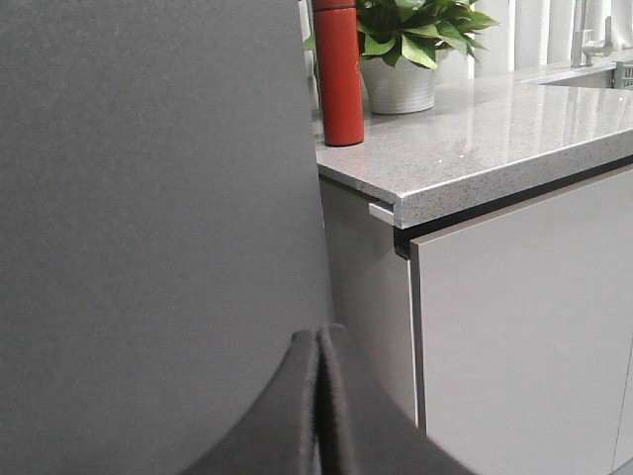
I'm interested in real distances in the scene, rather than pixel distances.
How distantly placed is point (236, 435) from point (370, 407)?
0.85 inches

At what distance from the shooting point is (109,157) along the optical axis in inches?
15.39

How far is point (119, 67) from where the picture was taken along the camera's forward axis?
382 millimetres

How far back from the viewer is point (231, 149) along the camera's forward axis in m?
0.464

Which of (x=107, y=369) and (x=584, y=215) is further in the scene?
(x=584, y=215)

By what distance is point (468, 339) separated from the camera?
71.9cm

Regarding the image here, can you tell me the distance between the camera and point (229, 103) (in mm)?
451

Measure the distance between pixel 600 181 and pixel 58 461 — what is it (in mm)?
811

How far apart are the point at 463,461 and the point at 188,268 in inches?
22.78

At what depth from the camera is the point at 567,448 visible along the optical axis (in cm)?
93.5

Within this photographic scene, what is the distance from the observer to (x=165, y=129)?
0.415 m

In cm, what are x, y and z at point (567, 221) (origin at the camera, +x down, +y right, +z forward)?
(-0.8, 39.2, 75.8)

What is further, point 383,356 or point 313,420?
point 383,356

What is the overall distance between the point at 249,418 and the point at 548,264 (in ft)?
2.562

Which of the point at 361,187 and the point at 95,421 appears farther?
the point at 361,187

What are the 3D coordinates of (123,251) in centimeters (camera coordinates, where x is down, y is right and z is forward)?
(2.2, -16.1, 41.5)

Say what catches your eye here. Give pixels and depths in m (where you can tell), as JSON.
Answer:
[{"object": "red bottle", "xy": [338, 74], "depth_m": 0.792}, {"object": "stone countertop", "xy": [495, 138]}, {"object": "potted plant", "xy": [406, 49], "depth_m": 0.884}]

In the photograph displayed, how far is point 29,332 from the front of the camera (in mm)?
386
